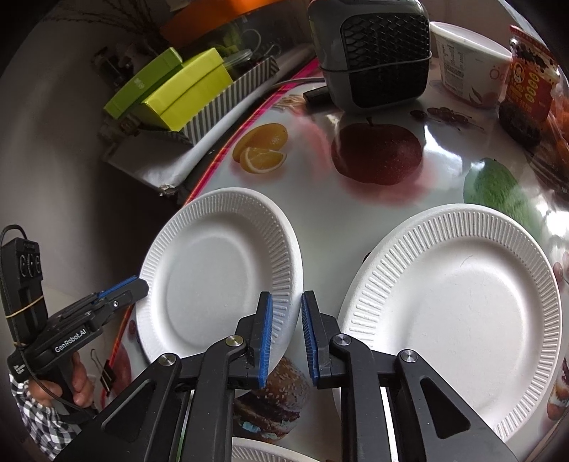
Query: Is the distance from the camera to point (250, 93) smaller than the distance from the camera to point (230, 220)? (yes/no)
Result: No.
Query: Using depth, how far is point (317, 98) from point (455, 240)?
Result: 7.9in or so.
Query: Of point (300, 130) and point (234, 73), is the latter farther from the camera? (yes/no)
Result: Yes.
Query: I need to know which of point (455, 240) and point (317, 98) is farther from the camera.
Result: Point (317, 98).
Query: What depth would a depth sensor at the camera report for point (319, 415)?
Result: Around 4.1in.
